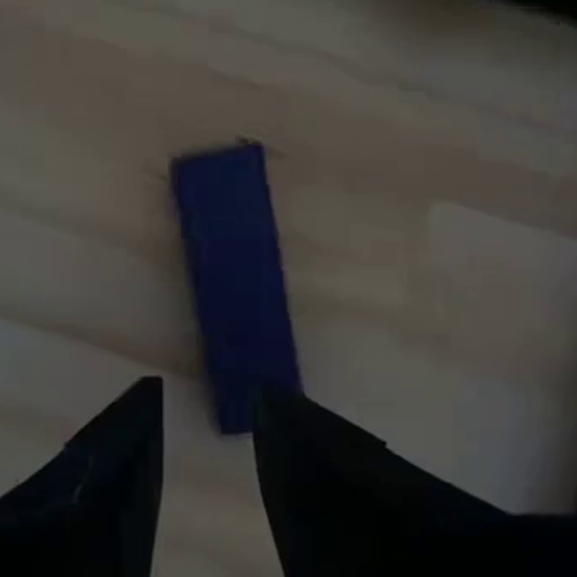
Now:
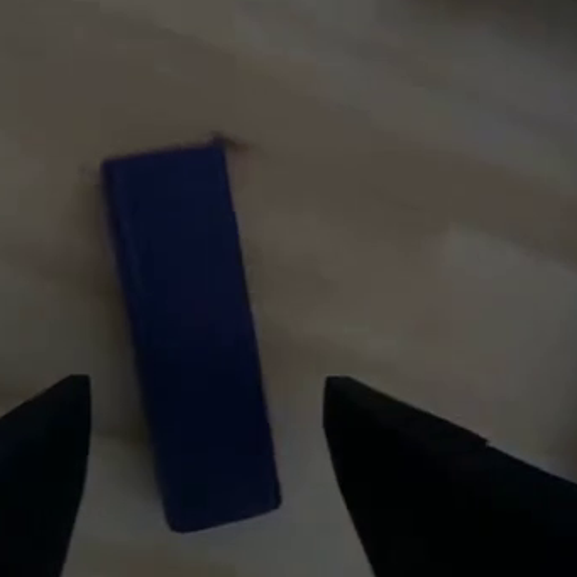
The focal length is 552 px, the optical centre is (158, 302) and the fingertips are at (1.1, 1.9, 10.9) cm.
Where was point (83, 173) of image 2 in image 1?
[146, 170]
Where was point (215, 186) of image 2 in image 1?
[256, 180]
